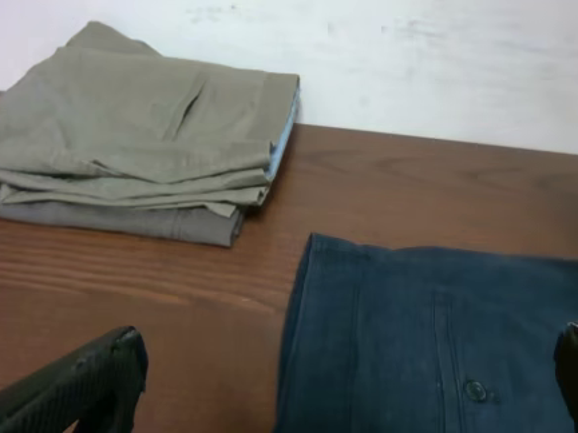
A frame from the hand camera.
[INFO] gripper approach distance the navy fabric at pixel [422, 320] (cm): 17.8
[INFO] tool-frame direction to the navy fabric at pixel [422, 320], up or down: down
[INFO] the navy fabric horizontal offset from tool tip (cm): right by 5.2
